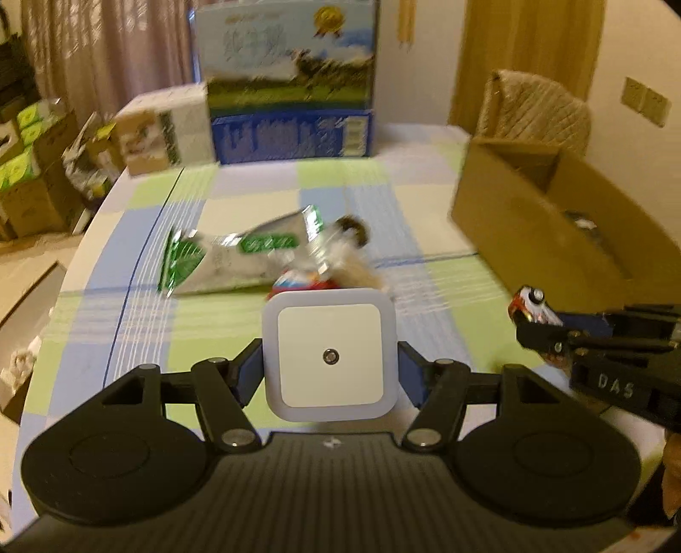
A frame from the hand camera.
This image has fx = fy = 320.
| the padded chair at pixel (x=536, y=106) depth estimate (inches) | 25 |
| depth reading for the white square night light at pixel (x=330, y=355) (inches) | 5 |
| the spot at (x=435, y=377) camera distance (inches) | 4 |
